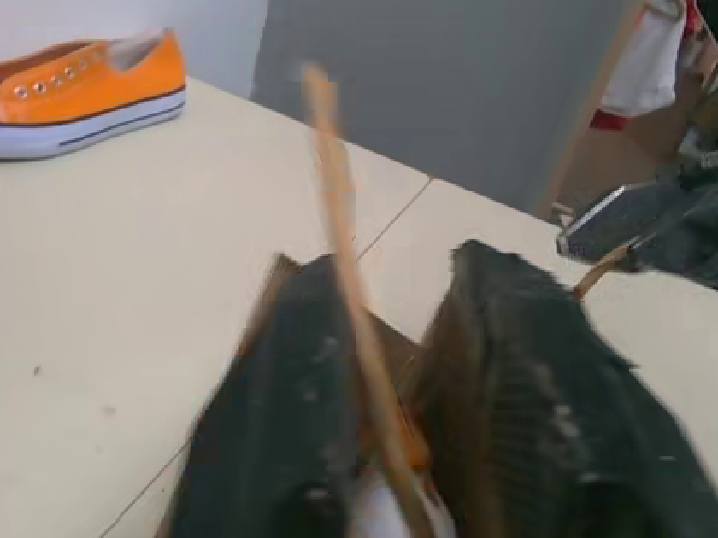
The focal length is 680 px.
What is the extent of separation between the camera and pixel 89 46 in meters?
0.546

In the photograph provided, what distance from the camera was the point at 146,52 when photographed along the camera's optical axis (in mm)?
622

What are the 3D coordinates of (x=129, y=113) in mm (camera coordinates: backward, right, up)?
(-580, -201, 136)

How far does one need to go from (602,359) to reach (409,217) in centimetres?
53.7

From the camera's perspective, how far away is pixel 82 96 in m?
0.544

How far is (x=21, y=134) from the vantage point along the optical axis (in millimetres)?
492

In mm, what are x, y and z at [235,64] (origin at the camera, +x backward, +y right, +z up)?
(-934, -175, 290)

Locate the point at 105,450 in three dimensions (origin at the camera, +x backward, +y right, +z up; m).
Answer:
(-0.322, -0.119, -0.085)

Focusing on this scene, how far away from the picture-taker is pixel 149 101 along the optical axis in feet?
1.974

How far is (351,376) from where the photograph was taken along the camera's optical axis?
0.072 metres

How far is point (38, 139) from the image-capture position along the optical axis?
503mm

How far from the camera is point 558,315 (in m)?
0.076

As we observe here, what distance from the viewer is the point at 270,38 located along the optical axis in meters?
0.960
